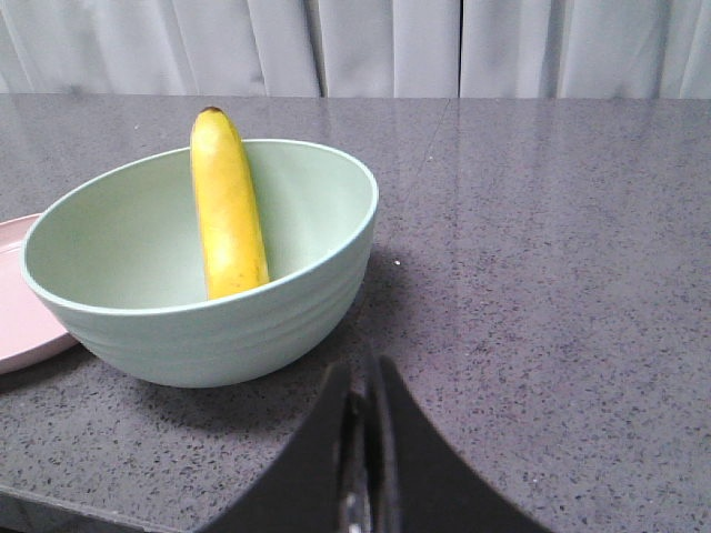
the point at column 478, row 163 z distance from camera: 55.9 centimetres
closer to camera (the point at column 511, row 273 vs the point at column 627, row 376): the point at column 627, row 376
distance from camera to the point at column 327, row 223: 38.4 centimetres
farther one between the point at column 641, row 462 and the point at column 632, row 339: the point at column 632, row 339
